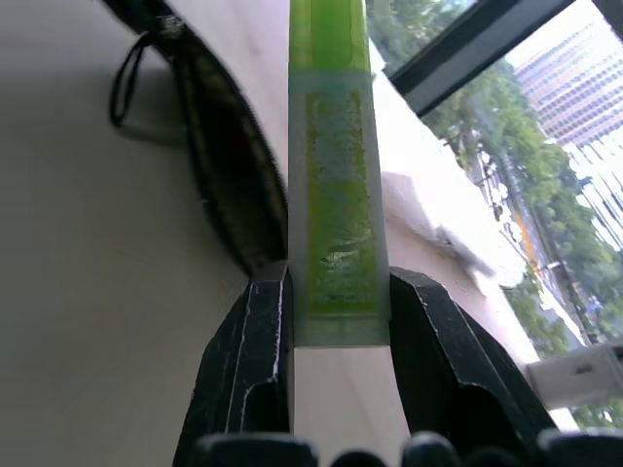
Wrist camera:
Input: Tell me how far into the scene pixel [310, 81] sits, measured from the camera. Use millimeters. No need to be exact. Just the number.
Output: 105
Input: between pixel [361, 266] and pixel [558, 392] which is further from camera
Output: pixel [558, 392]
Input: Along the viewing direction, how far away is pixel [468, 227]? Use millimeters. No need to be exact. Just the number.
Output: 480
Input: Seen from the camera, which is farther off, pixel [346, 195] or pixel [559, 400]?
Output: pixel [559, 400]
